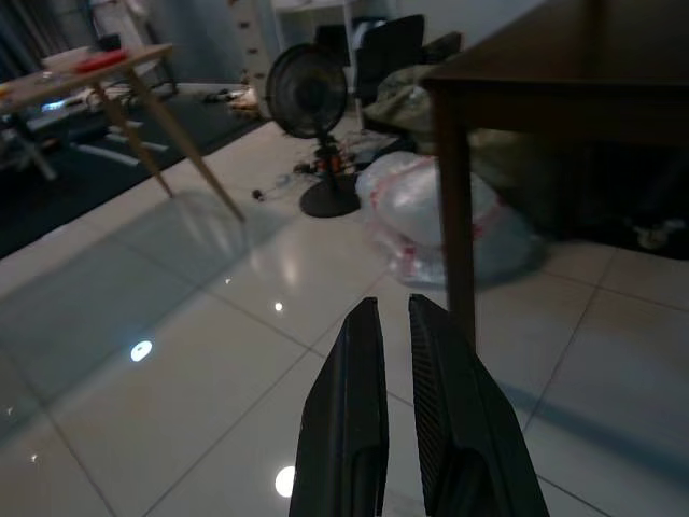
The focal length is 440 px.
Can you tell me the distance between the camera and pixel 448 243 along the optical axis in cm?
72.4

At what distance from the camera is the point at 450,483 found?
0.069 metres

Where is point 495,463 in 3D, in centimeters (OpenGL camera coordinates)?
(2.3, -3.2, -6.6)

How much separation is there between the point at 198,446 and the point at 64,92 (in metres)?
1.050

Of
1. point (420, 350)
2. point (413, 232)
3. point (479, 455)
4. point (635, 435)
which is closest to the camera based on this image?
point (479, 455)

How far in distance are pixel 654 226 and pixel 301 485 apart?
4.895 feet

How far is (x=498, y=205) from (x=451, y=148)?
599 millimetres

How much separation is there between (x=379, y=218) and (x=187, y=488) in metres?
0.877

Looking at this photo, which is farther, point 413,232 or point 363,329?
point 413,232

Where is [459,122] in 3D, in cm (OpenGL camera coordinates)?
(15.6, 17.7, -59.1)

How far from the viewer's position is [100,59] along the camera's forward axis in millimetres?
1390

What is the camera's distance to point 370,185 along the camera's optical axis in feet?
4.617

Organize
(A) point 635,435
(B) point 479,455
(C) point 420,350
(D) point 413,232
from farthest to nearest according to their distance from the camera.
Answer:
(D) point 413,232, (A) point 635,435, (C) point 420,350, (B) point 479,455

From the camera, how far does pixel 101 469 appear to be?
104.6cm

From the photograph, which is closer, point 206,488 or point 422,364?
point 422,364

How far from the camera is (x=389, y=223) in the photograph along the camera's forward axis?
1.276 metres

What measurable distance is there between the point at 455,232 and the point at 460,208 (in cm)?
4.3

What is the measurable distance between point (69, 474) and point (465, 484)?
4.274 ft

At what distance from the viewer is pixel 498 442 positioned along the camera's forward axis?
0.227 feet

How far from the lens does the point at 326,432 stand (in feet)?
0.230

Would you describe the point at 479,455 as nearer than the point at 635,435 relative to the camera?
Yes

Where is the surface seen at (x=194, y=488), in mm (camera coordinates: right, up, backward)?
(-330, -520, -955)

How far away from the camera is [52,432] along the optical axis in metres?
1.173
